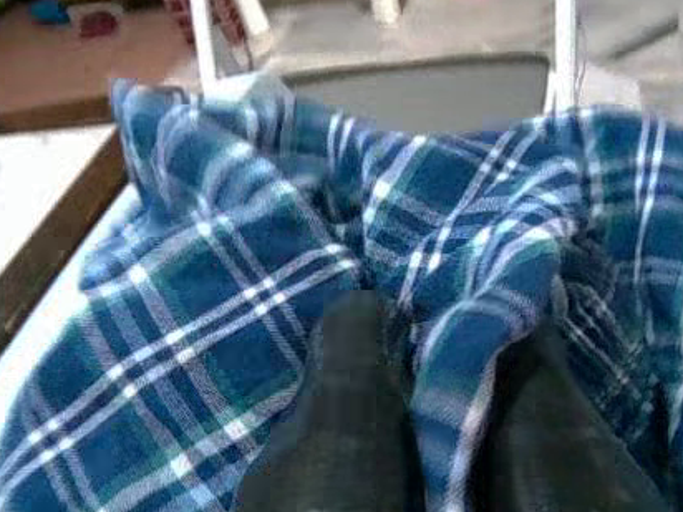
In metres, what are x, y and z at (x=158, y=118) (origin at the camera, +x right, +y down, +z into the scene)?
(-0.033, -0.024, 0.124)

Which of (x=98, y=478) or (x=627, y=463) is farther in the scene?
(x=98, y=478)

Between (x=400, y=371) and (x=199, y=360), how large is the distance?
0.132ft

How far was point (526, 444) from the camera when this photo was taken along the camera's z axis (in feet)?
0.194

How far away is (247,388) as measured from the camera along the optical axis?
0.320 ft

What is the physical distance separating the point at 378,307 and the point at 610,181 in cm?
5.2

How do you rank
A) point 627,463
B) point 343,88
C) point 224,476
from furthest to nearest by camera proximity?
point 343,88 → point 224,476 → point 627,463

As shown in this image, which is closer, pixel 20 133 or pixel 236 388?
pixel 236 388

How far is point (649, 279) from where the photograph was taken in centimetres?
10.4

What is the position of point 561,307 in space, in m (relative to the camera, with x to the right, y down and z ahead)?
(0.031, 0.007, 0.092)

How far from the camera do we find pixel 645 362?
9.9 cm

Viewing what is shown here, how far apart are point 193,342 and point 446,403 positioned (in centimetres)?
4.8

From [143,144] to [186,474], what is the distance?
0.060m

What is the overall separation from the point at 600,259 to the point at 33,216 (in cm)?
80.3

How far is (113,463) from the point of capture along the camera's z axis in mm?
96

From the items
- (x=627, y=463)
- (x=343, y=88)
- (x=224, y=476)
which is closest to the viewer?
(x=627, y=463)

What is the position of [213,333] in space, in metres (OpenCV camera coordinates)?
(-0.019, 0.012, 0.100)

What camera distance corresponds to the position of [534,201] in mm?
97

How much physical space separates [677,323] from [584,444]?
0.170 ft

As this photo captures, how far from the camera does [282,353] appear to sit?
0.323 feet

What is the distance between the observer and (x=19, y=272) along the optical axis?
725 millimetres

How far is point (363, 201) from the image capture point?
0.115m
